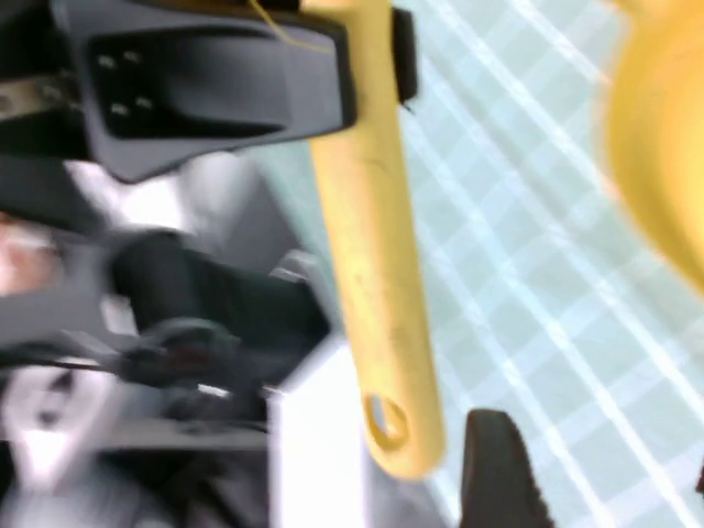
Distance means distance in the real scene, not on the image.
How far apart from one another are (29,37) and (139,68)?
39 mm

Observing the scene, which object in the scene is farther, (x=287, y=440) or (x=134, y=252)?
(x=287, y=440)

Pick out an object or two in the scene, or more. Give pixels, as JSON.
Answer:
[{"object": "handle", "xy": [374, 242]}]

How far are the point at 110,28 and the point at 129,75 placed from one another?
0.033ft

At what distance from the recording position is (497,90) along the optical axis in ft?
1.586

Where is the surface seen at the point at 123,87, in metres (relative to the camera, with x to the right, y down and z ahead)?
(-0.050, -0.043, 0.149)

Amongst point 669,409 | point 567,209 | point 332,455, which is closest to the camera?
point 669,409

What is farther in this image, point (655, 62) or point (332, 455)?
point (332, 455)

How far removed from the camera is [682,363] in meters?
0.358

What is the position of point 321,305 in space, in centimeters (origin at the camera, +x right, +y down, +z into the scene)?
(-2.3, 2.1, 54.5)

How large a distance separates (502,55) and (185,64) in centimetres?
39.0

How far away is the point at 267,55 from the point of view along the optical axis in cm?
13.5

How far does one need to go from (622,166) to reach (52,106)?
0.317m

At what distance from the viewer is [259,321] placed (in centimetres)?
49.0

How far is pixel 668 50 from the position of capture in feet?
1.196

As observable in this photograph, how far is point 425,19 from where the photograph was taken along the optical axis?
1.809 ft

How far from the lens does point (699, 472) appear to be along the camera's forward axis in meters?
0.341

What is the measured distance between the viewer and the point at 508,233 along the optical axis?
45.4 centimetres
